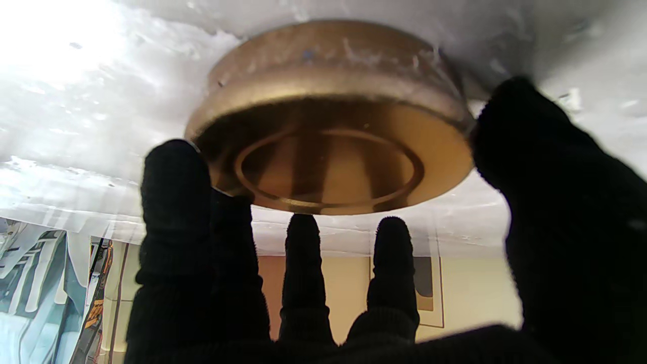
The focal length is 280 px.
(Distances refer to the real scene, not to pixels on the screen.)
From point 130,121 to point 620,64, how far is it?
151 millimetres

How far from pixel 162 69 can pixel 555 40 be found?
0.100 metres

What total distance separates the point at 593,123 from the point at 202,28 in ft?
0.390

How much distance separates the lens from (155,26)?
66mm

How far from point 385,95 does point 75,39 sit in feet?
0.265

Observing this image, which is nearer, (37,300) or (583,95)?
(583,95)

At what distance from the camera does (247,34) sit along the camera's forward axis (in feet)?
0.217

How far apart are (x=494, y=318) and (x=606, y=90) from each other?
351mm

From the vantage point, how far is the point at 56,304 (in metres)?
0.781

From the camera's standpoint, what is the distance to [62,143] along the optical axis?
0.422 feet

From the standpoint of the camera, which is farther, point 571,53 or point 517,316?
point 517,316

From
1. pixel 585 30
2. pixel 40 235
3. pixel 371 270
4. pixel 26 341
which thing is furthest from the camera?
pixel 40 235

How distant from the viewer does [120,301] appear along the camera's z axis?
0.587 meters

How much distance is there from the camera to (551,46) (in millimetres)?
63

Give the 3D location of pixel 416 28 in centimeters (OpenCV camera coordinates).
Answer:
(2.3, -3.5, 6.1)

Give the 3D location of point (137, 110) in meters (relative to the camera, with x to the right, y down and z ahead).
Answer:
(-0.063, -0.027, 0.099)

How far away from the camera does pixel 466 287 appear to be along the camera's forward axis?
36.2 centimetres

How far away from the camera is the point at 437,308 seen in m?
0.372

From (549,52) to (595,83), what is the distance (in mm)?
21

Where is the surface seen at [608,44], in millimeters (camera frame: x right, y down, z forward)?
(67, -32, 61)

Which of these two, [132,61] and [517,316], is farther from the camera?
[517,316]

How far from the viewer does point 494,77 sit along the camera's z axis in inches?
2.86

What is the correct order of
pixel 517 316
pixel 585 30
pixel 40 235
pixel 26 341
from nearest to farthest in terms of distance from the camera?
pixel 585 30
pixel 517 316
pixel 26 341
pixel 40 235
